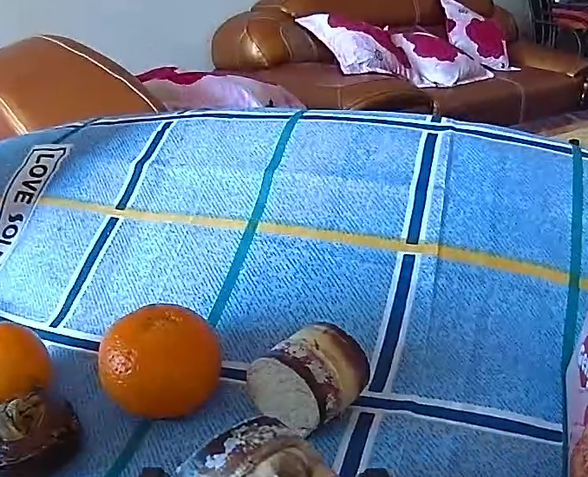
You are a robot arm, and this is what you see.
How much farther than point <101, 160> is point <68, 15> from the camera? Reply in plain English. The camera's distance to point <68, 15> is greater than its distance to point <101, 160> by 164.4 centimetres.
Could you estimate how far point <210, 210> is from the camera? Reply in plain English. Looking through the camera, point <210, 210> is about 27.3 centimetres away.
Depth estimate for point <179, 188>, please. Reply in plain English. The photo places point <179, 188> at a depth of 28.6 centimetres.
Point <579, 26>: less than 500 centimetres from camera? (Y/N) Y.
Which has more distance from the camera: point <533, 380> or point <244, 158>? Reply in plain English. In this photo, of point <244, 158> and point <533, 380>, the more distant one is point <244, 158>.
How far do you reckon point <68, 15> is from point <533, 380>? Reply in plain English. The distance of point <68, 15> from point <533, 380> is about 226.2 centimetres.
